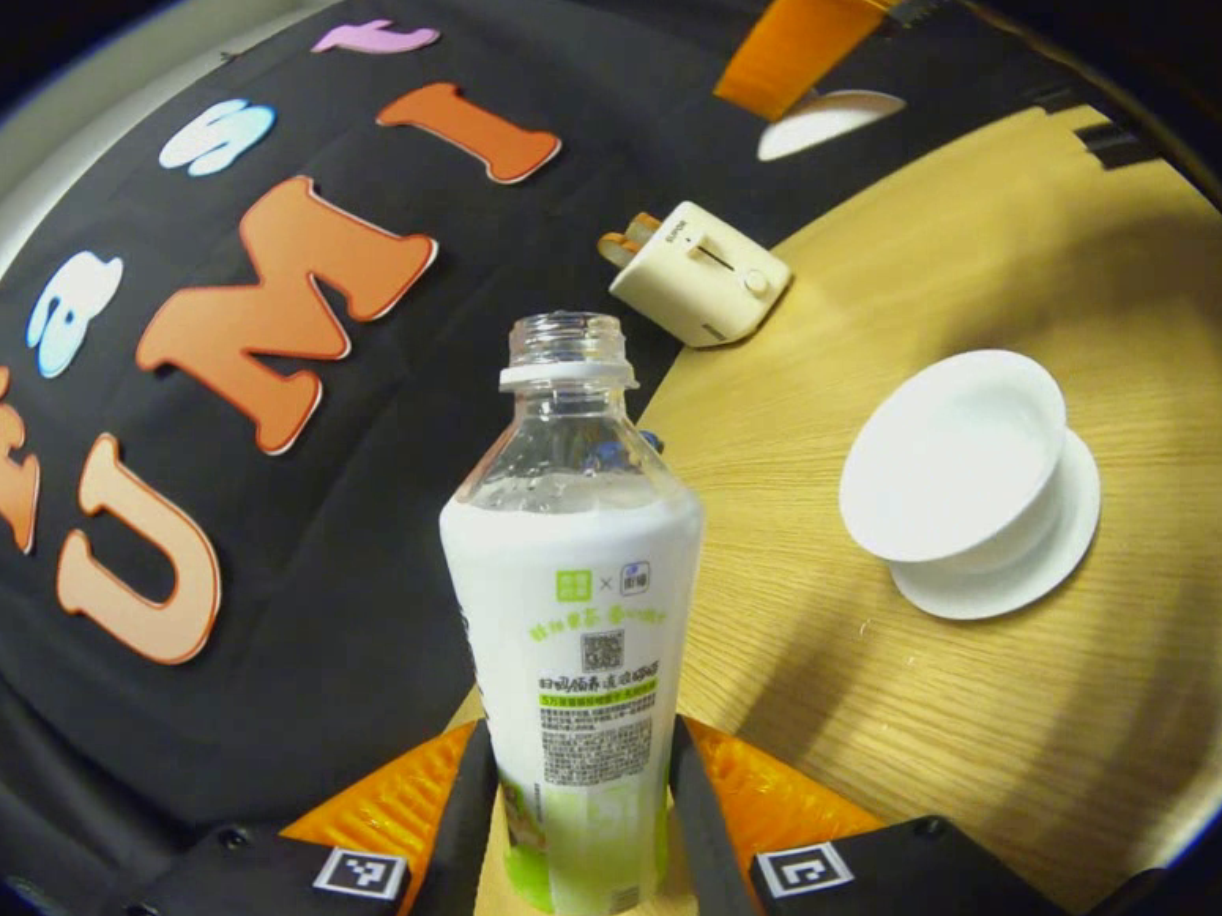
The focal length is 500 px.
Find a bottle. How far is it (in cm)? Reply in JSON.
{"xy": [570, 517], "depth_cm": 8.8}
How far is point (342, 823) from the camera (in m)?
0.080
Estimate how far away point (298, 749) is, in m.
0.559
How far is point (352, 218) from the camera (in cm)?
49.2
